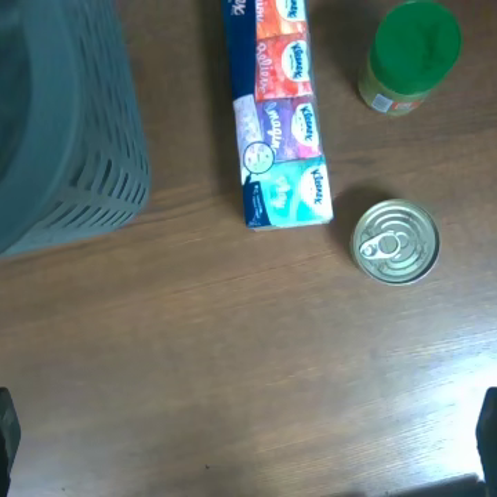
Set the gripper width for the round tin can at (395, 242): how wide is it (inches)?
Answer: ~3.0 inches
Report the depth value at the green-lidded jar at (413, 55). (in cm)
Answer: ~34.8 centimeters
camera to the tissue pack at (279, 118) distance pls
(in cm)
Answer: ~37.8 centimeters
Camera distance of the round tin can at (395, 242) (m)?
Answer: ~0.397 meters
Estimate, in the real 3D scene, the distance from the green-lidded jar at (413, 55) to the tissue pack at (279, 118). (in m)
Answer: ~0.114 meters
